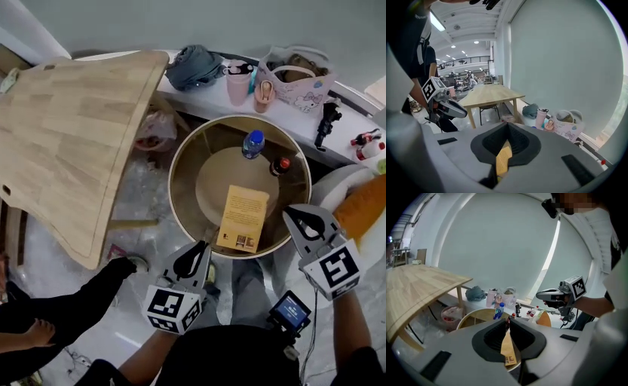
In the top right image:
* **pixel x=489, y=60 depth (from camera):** 5761 mm
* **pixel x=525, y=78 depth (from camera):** 972 mm
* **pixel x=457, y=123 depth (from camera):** 1243 mm
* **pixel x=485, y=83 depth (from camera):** 2673 mm
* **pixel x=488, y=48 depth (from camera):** 6552 mm
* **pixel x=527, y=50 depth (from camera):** 770 mm
